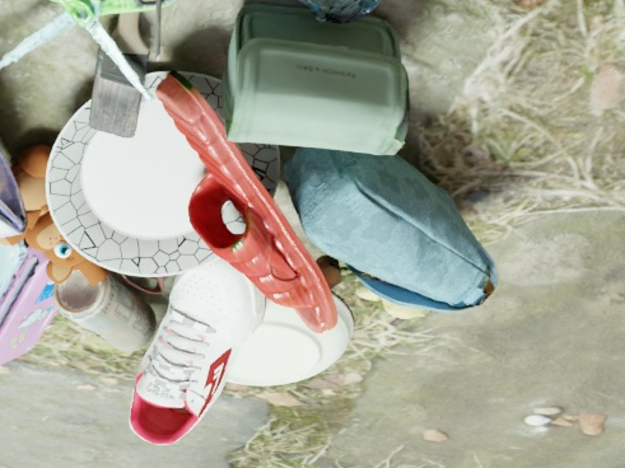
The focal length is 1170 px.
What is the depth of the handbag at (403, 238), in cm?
93.7
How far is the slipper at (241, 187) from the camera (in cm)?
89.7
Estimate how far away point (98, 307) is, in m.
1.04
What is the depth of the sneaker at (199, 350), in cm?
107.1
